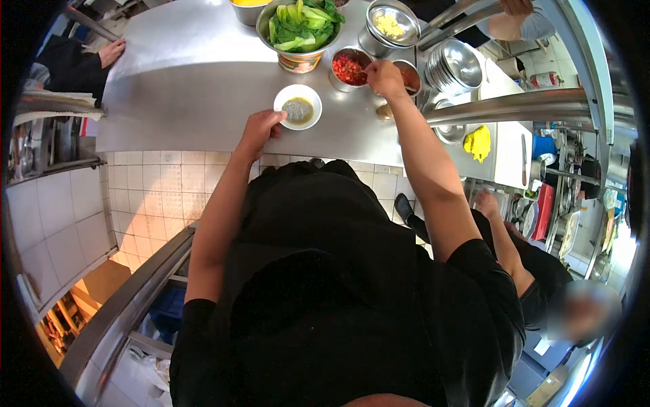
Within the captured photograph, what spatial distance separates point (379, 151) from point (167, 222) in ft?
5.221

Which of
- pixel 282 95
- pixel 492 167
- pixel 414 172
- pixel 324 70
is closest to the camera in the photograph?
pixel 414 172

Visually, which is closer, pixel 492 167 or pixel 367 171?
pixel 492 167

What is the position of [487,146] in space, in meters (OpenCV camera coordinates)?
(0.668, -0.188, 0.657)

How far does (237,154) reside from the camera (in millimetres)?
397

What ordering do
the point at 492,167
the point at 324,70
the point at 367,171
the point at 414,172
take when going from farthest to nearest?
the point at 367,171
the point at 492,167
the point at 324,70
the point at 414,172

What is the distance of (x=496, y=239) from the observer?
58.0 centimetres

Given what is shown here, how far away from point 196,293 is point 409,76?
746mm

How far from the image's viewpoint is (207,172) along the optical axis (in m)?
1.274

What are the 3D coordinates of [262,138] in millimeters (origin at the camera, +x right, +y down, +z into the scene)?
(-131, -113, 410)

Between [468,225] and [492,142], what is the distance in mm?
748

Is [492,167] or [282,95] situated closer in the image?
[282,95]

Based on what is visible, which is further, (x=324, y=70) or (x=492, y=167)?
(x=492, y=167)

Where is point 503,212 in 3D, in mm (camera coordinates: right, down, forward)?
(1702, 192, 1460)

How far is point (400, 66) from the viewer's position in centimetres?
52.0

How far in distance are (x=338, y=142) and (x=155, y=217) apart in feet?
5.151

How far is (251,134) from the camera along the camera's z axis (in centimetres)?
40.3

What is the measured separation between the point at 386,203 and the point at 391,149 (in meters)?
0.996

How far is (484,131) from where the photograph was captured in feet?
2.093

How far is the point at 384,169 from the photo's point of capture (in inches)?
59.79

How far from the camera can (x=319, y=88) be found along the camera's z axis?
0.579m

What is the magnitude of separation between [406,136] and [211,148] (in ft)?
4.298

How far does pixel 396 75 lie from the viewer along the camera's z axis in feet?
1.277
